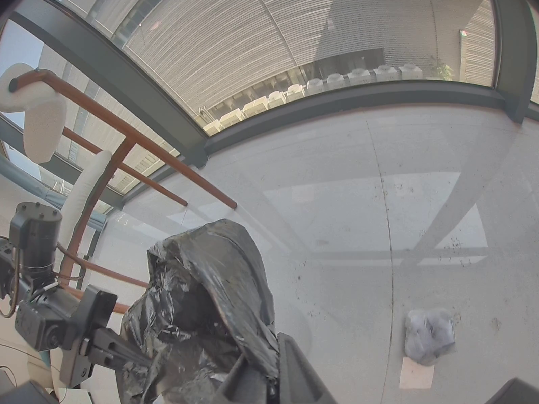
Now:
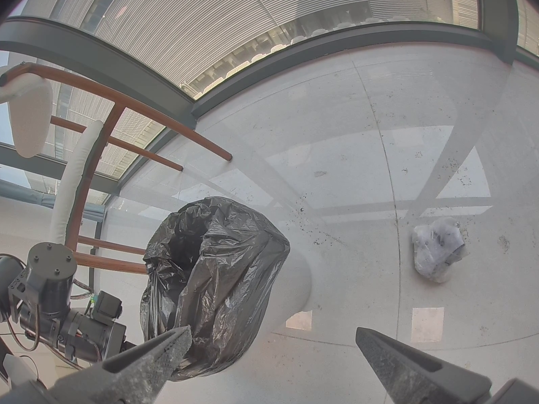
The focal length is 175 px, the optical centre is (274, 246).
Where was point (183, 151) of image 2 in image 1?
[190, 185]
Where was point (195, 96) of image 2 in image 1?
[209, 131]
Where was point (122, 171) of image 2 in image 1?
[129, 188]
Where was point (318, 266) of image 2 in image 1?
[311, 332]
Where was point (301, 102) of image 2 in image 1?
[311, 156]
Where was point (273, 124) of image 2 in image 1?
[282, 176]
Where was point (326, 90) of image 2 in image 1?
[337, 147]
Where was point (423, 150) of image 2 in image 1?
[426, 222]
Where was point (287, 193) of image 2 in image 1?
[287, 252]
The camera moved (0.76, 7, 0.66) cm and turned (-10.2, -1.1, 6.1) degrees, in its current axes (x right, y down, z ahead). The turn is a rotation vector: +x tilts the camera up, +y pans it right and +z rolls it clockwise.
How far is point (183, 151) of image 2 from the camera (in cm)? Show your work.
In image 1: (190, 185)
Lens distortion: too large to triangulate
Depth ≈ 78.4 cm
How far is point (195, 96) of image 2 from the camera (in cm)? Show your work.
In image 1: (209, 131)
Lens distortion: too large to triangulate
Depth ≈ 70.2 cm
